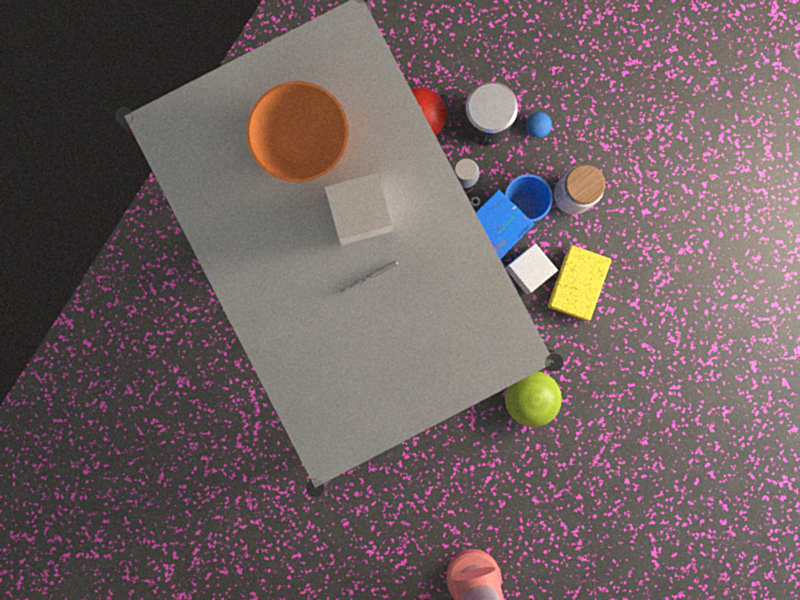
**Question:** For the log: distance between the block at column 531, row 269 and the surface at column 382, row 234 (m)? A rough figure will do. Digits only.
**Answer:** 0.6

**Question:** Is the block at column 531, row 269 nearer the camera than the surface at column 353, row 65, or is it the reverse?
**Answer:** surface at column 353, row 65

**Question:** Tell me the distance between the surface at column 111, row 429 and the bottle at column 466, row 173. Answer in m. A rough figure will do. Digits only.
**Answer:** 0.7

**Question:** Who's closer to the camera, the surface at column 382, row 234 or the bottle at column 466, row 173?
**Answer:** surface at column 382, row 234

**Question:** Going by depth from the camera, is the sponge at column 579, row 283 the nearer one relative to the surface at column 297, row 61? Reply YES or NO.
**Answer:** NO

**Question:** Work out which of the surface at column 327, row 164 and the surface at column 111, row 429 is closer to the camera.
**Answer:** surface at column 327, row 164

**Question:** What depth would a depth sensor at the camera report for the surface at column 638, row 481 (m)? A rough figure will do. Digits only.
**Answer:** 1.7

